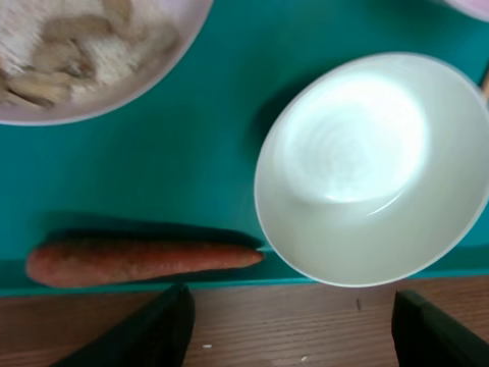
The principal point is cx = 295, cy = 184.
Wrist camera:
What would the camera-frame (x forward, y right, z down) coordinates of the carrot be, in centimetres, if you shifted the origin to the gripper's fingertips? Answer: (8.3, -11.2, 0.8)
